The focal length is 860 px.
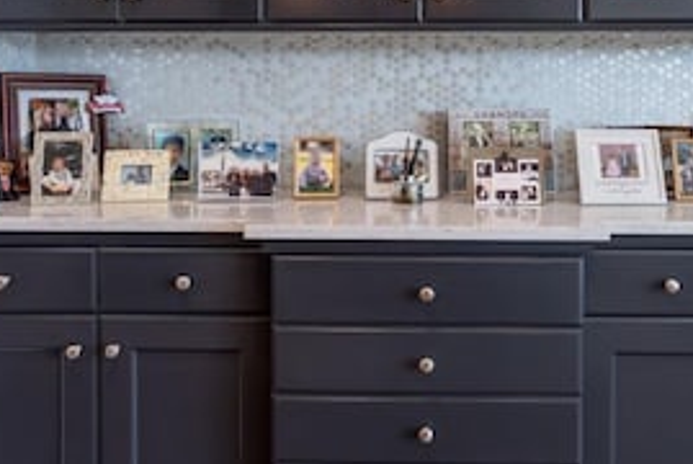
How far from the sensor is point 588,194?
2.33 m

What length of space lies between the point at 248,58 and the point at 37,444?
120 cm

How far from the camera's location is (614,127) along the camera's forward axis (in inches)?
98.5

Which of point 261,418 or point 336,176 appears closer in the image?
point 261,418

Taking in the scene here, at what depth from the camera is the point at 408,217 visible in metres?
2.09

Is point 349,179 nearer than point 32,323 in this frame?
No

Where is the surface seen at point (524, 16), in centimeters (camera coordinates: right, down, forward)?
(47, -57, 221)

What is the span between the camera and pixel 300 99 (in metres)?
2.64

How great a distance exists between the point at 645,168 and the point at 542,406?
751 millimetres

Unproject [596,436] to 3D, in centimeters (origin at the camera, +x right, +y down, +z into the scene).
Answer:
(59, 47, 205)

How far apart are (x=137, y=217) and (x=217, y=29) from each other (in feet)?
1.88

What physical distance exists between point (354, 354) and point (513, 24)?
946 mm

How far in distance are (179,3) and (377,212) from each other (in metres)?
0.78

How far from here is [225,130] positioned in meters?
2.65

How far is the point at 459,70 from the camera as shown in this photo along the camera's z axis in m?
2.58

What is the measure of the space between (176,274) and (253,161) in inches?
19.2

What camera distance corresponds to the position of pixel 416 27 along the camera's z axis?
2.27 m

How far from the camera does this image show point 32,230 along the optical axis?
83.8 inches

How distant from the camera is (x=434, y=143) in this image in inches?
99.5

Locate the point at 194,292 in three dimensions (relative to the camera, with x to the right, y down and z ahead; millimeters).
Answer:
(-354, 135, 2117)
